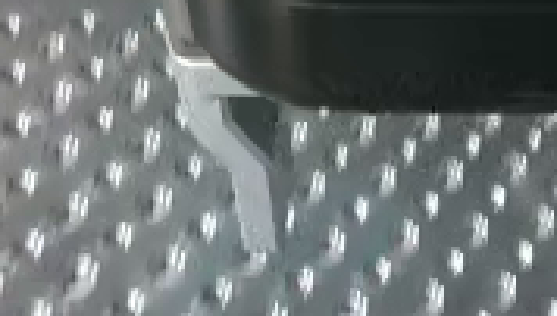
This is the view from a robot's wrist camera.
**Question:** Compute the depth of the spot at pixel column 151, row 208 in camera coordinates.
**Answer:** 24.2 cm

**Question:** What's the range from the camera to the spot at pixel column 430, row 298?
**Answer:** 23.0 cm

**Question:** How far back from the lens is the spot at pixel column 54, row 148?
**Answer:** 25.1 cm

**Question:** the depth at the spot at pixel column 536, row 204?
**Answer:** 25.5 cm

